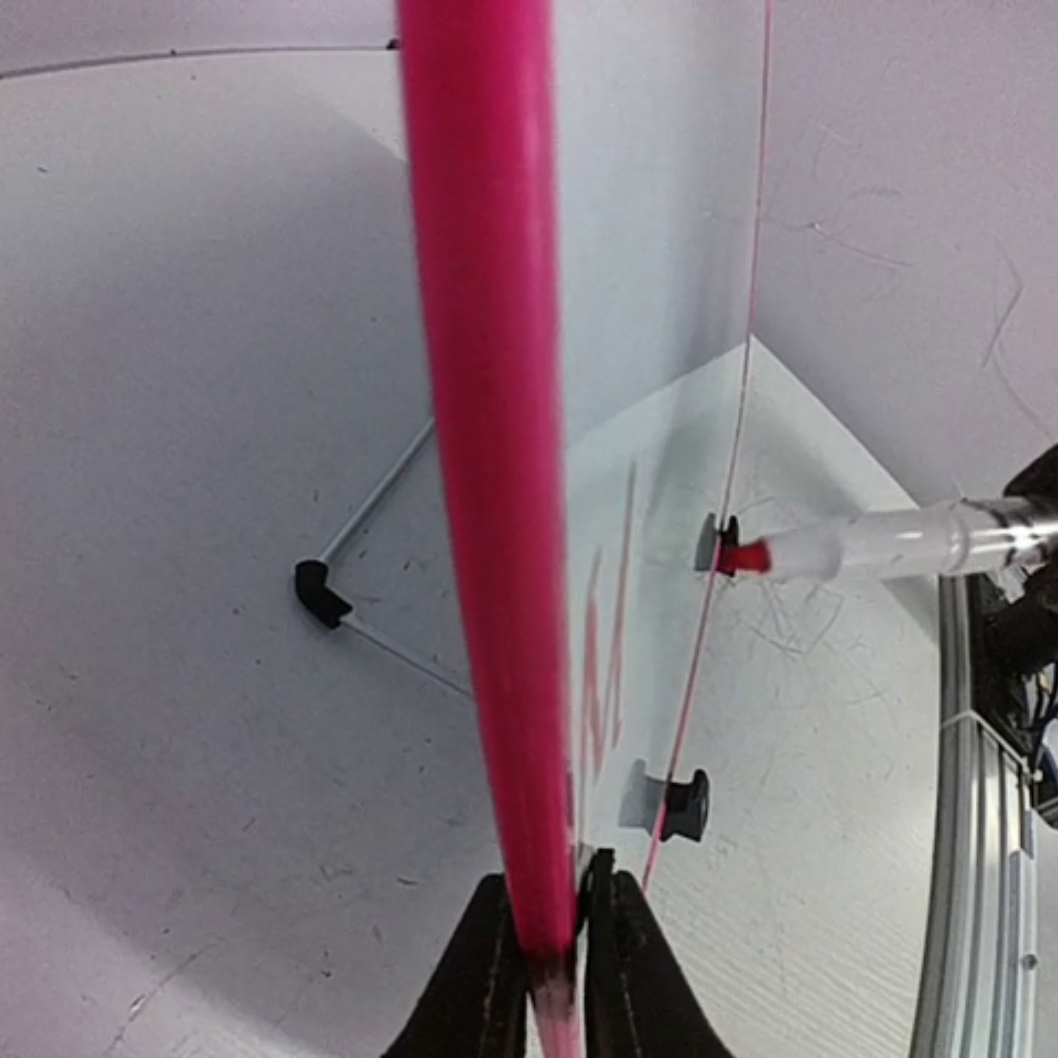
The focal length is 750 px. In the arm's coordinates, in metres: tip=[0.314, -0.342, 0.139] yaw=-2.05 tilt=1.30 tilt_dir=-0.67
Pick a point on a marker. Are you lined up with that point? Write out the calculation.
Marker: at (959, 538)
Going straight down, the gripper lands at: (304, 990)
Offset right in the image: about 0.022 m
Offset up in the image: about 0.031 m
Image right, in the arm's axes = (cos(yaw), sin(yaw)) = (cos(-2.05), sin(-2.05)) = (-0.461, -0.887)
Image up, in the arm's axes = (-sin(yaw), cos(yaw)) = (0.887, -0.461)
Move = offset right * image right + offset up * image up = 0.022 * (-0.461, -0.887) + 0.031 * (0.887, -0.461) = (0.017, -0.034) m
Target = tip + move = (0.314, -0.342) + (0.017, -0.034) = (0.331, -0.376) m
Length of the move = sqrt(0.017^2 + (-0.034)^2) = 0.038 m
Lined up (within 0.02 m)? 0.038 >= 0.02, so no
